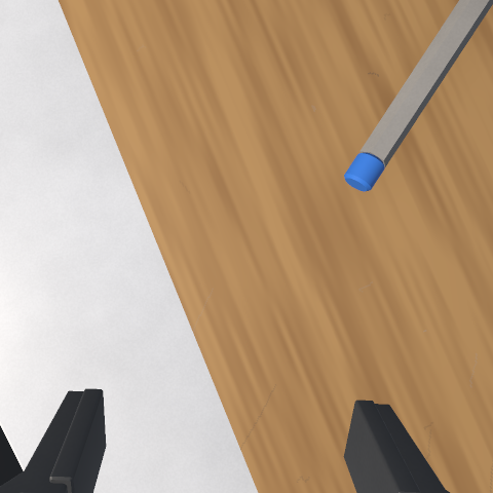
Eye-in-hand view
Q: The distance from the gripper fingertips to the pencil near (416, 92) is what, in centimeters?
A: 12.1 cm
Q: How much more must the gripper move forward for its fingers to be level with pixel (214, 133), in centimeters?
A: 5.2 cm
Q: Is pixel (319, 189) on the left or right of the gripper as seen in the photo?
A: right
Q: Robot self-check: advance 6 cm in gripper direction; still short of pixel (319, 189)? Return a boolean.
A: false
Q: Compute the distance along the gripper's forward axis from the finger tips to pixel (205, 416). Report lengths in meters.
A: 0.014 m
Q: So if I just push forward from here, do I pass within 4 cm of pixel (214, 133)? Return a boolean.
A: false
